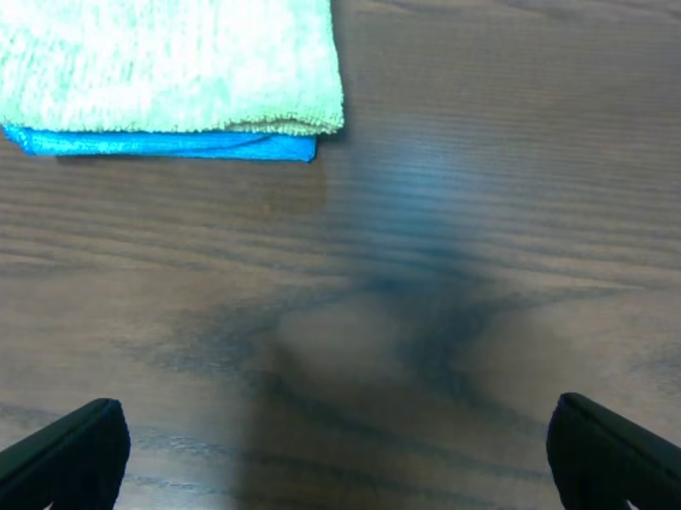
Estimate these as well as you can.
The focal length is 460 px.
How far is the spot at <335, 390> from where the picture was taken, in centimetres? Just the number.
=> 19.4
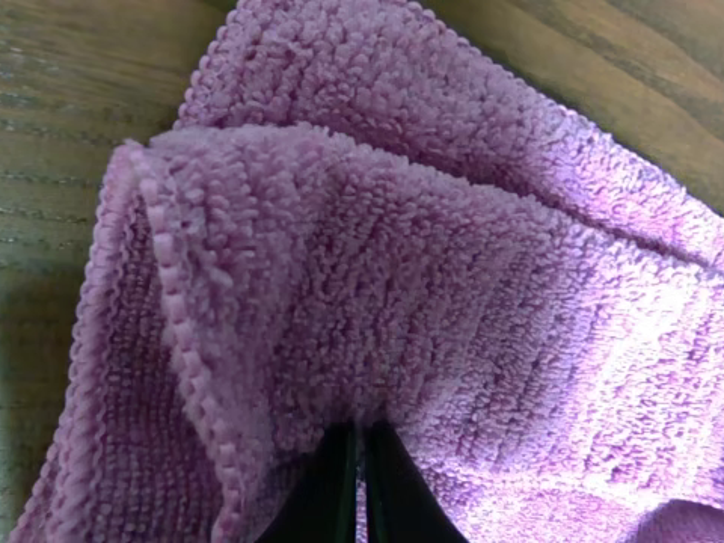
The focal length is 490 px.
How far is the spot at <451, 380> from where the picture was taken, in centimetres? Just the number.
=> 9.8
